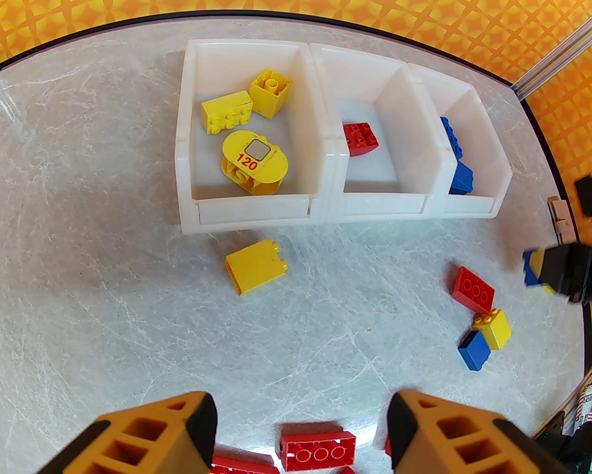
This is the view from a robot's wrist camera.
**Ignoring left-right and up-down, how far ahead of the fingers along the approach axis is the yellow brick? Roughly is fine.**
15 centimetres in the pointing direction.

**Check whether the yellow brick lies right of the TCP. (yes/no)**
no

